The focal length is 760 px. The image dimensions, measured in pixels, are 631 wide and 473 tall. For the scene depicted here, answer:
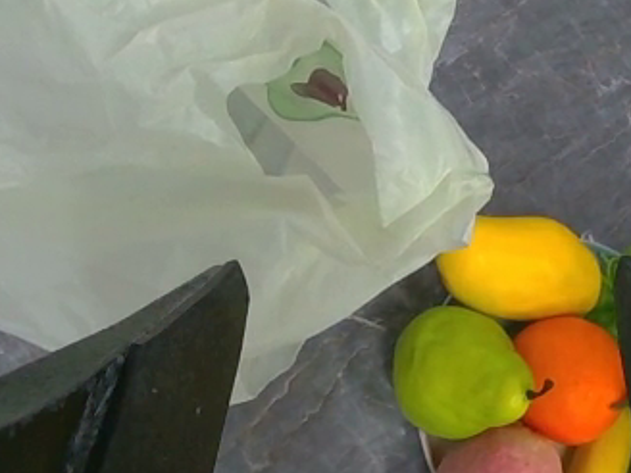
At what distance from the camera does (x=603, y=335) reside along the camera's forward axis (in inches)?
17.06

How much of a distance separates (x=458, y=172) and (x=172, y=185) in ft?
0.28

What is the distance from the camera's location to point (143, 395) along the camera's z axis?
103 millimetres

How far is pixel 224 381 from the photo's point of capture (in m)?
0.14

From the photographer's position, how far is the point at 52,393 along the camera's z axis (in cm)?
8.9

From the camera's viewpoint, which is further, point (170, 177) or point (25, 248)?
point (25, 248)

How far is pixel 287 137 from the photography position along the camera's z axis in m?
0.23

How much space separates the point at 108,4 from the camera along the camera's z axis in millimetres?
203

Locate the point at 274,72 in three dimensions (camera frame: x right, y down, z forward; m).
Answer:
(-0.012, -0.047, 0.219)

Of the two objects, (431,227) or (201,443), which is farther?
(431,227)

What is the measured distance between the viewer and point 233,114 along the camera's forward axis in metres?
0.23

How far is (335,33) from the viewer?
0.705 feet

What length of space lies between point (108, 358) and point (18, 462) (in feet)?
0.08

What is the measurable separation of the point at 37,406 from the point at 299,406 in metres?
0.39

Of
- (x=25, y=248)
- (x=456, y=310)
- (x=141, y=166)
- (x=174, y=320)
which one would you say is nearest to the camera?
(x=174, y=320)

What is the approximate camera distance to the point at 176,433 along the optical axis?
11.6 centimetres

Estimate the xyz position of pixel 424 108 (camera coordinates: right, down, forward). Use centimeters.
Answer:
(3.1, -3.6, 21.2)

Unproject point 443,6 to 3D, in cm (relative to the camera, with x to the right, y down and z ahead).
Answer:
(6.8, -12.3, 39.3)

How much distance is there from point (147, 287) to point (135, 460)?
0.16 meters

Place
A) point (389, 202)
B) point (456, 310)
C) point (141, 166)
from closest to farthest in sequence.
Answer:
point (389, 202)
point (141, 166)
point (456, 310)

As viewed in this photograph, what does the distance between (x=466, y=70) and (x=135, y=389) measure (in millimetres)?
459

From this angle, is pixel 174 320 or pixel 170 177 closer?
pixel 174 320
